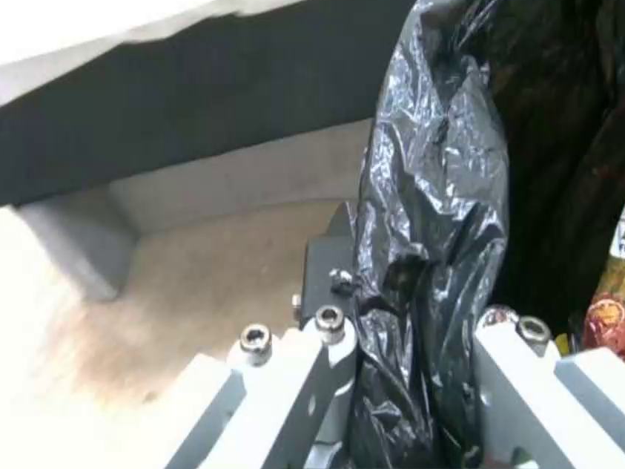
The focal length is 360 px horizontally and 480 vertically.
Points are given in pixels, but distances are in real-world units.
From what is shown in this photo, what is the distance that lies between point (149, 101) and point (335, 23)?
0.606 feet

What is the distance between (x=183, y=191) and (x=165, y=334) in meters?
0.169

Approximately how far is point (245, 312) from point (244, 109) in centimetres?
23.2

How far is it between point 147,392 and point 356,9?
1.429ft

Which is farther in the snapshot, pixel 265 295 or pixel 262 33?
pixel 265 295

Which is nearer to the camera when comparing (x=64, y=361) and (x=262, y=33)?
(x=262, y=33)

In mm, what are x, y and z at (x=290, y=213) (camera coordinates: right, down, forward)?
(-37, -27, 618)

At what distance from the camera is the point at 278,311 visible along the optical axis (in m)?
0.510

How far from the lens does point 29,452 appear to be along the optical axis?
1.548 feet

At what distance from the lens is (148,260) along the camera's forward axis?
60.8cm

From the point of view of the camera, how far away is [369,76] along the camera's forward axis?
0.345 m

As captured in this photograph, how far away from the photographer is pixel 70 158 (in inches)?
15.13

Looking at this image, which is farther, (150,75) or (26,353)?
(26,353)

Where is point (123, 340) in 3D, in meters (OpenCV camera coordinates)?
(-0.280, 0.118, 0.534)

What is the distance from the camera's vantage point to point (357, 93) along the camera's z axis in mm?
355

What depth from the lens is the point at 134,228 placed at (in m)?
0.611

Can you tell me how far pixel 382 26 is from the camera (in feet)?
1.037

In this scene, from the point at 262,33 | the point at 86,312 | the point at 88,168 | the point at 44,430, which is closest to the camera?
the point at 262,33

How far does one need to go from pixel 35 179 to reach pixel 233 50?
0.853 feet

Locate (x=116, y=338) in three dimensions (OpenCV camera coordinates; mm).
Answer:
(-293, 116, 539)

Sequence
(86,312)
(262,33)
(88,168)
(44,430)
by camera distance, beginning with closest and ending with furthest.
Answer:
(262,33), (88,168), (44,430), (86,312)

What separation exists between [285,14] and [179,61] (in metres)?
0.101

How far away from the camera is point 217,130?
14.69 inches
